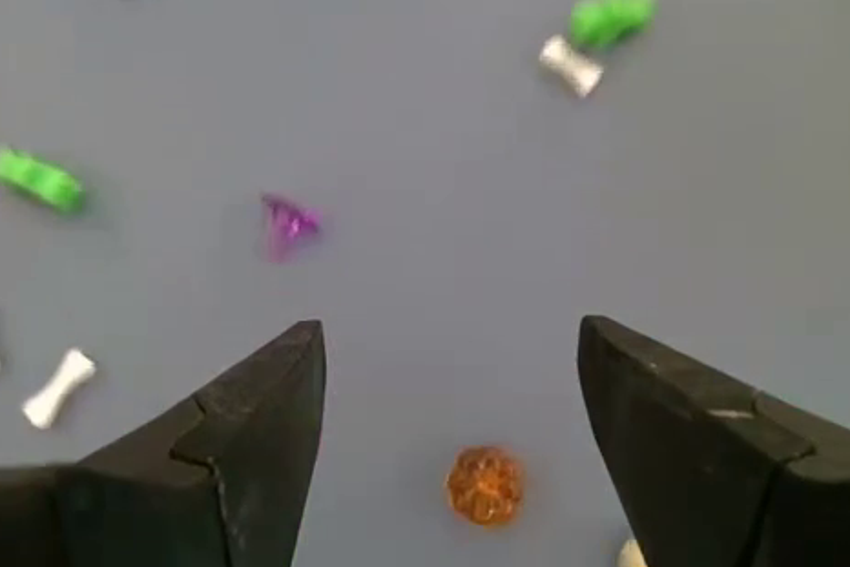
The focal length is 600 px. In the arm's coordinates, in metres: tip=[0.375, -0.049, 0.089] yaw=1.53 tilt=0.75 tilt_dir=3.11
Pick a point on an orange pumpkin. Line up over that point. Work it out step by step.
Orange pumpkin: pixel (486, 485)
Where the gripper would land: (426, 416)
Offset right in the image ≈ 0.017 m
Offset up in the image ≈ -0.021 m
Image right, in the arm's axes = (cos(yaw), sin(yaw)) = (cos(1.53), sin(1.53)) = (0.041, 0.999)
Image up, in the arm's axes = (-sin(yaw), cos(yaw)) = (-0.999, 0.041)
Move = offset right · image right + offset up · image up = 0.017 · (0.041, 0.999) + (-0.021) · (-0.999, 0.041) = (0.022, 0.016) m
New position = tip + move = (0.375, -0.049) + (0.022, 0.016) = (0.397, -0.033) m
Length of the move = √(0.022² + 0.016²) = 0.027 m
Lined up already (within 0.02 m)? 0.027 ≥ 0.02, so no
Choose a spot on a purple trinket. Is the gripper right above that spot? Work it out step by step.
Purple trinket: pixel (289, 225)
Where the gripper would land: (426, 416)
Offset right in the image ≈ -0.048 m
Offset up in the image ≈ 0.065 m
Image right, in the arm's axes = (cos(yaw), sin(yaw)) = (cos(1.53), sin(1.53)) = (0.041, 0.999)
Image up, in the arm's axes = (-sin(yaw), cos(yaw)) = (-0.999, 0.041)
Move = offset right · image right + offset up · image up = -0.048 · (0.041, 0.999) + 0.065 · (-0.999, 0.041) = (-0.067, -0.045) m
New position = tip + move = (0.375, -0.049) + (-0.067, -0.045) = (0.308, -0.094) m
Length of the move = √((-0.067)² + (-0.045)²) = 0.081 m
Lined up (within 0.02 m)? 0.081 ≥ 0.02, so no
